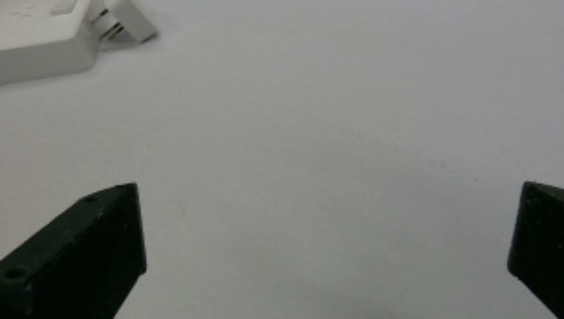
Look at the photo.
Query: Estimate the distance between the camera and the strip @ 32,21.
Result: ~27.4 centimeters
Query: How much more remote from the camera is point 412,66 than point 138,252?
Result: ~14.2 centimeters
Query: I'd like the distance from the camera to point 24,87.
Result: ~26.3 centimeters
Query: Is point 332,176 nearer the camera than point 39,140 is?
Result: yes
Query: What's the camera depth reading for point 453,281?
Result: ~14.1 centimeters
